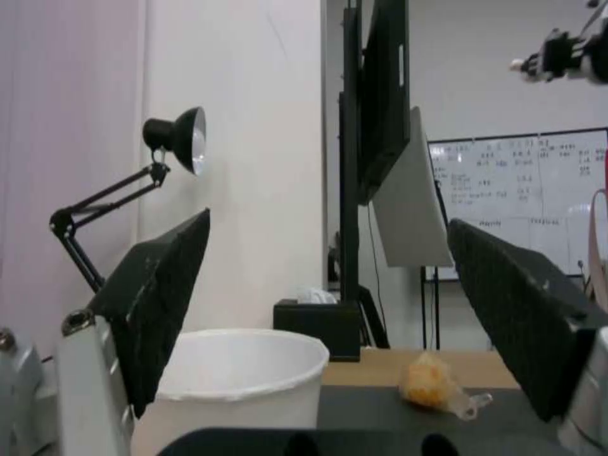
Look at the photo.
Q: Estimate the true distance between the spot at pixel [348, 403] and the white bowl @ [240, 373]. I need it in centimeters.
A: About 17.3 centimeters.
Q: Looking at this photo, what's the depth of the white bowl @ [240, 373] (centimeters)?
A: About 44.3 centimeters.
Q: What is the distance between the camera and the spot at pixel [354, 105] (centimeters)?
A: About 98.0 centimeters.
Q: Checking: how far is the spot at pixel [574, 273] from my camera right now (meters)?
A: About 2.569 meters.
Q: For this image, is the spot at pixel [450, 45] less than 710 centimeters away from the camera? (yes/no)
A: Yes.
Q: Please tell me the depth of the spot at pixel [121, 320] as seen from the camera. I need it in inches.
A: About 3.1 inches.
